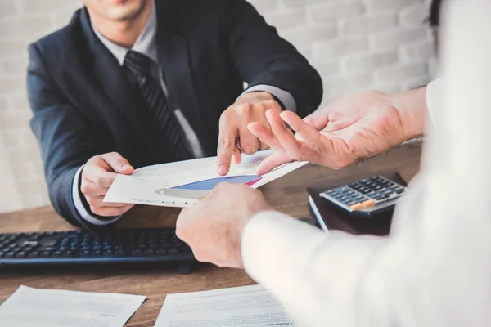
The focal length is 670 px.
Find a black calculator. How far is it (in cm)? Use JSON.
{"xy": [366, 195], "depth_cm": 99.1}
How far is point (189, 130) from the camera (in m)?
1.149
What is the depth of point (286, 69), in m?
1.117
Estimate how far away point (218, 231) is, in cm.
76.3
